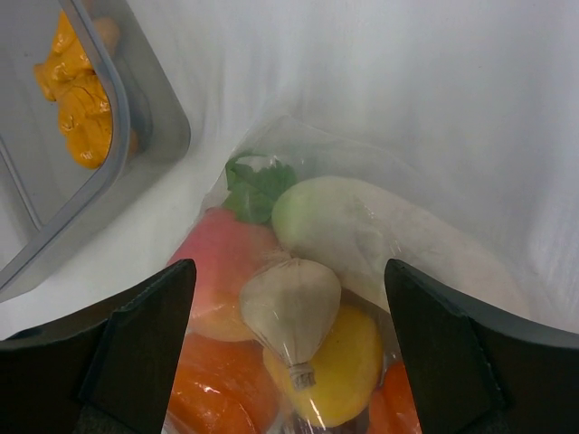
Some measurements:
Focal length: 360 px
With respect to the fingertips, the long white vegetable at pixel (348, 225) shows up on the right side of the frame.
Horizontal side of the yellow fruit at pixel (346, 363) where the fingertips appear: left
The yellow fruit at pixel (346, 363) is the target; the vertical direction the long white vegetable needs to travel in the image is down.
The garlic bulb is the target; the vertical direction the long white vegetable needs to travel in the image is down.
